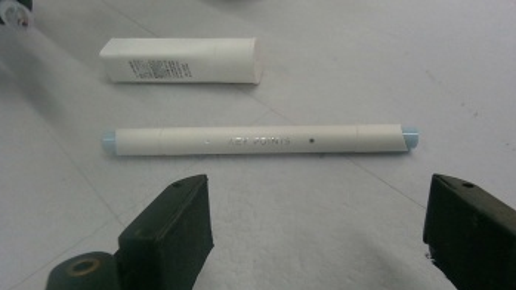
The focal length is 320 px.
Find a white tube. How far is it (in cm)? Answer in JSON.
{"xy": [182, 61], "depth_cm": 17.5}
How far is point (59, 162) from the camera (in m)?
0.155
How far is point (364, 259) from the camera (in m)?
0.123
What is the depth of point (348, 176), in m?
0.147
